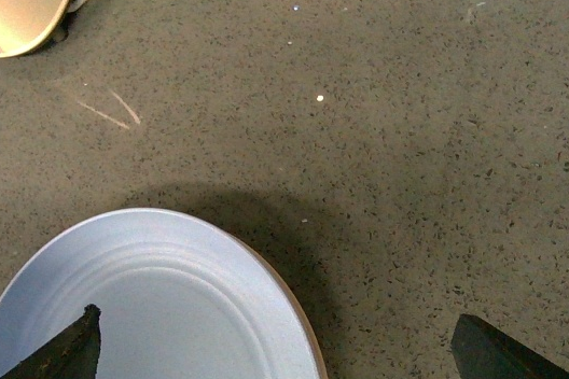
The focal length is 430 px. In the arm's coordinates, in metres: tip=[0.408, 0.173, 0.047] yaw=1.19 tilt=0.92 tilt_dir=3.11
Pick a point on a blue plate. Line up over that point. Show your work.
Blue plate: at (170, 354)
Going straight down, the gripper lands at: (358, 353)
Gap right in the picture ≈ -0.102 m
Gap up in the picture ≈ -0.001 m
Picture right, in the arm's axes = (cos(yaw), sin(yaw)) = (cos(1.19), sin(1.19)) = (0.372, 0.928)
Picture up, in the arm's axes = (-sin(yaw), cos(yaw)) = (-0.928, 0.372)
Move = gap right × picture right + gap up × picture up = -0.102 × (0.372, 0.928) + (-0.001) × (-0.928, 0.372) = (-0.037, -0.095) m
Goal = tip + move = (0.408, 0.173) + (-0.037, -0.095) = (0.371, 0.078) m
Length of the move = √((-0.037)² + (-0.095)²) = 0.102 m
Lined up already (within 0.02 m)? 0.102 ≥ 0.02, so no
